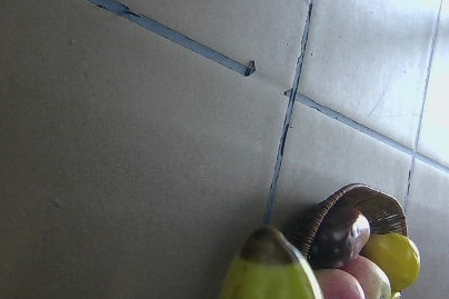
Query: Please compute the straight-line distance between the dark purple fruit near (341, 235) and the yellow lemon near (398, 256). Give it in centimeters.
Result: About 17.0 centimetres
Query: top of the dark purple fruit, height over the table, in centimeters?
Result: About 6.4 centimetres
